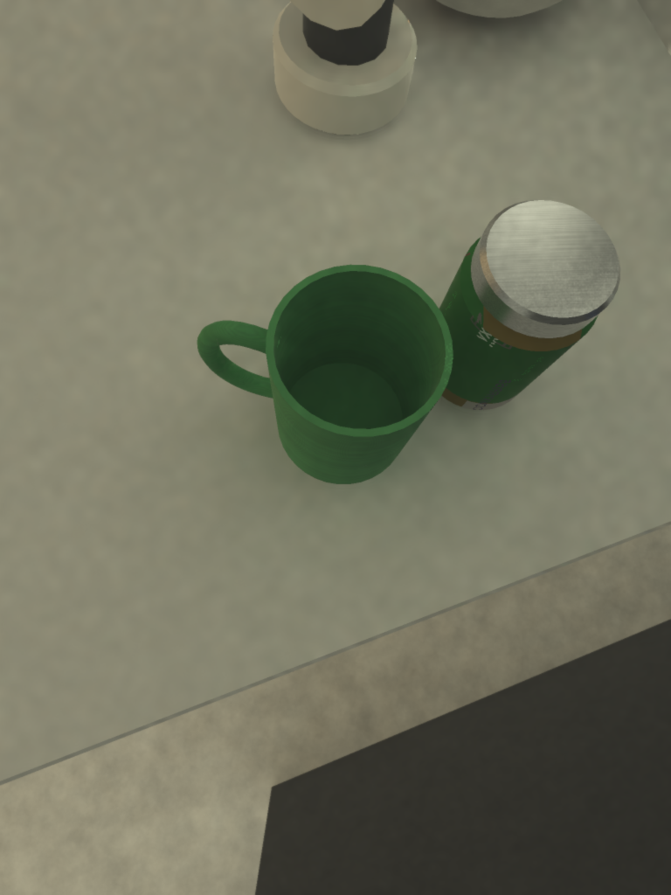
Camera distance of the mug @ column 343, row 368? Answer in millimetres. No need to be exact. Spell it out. two hundred eighty-nine millimetres
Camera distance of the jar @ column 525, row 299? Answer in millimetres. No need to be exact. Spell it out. one hundred ninety-seven millimetres
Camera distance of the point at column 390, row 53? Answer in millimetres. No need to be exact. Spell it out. three hundred thirteen millimetres
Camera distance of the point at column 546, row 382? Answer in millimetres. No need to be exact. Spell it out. three hundred millimetres
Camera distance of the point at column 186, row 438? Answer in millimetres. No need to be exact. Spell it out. two hundred seventy-seven millimetres
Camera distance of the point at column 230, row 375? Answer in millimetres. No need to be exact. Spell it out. two hundred fifty-two millimetres
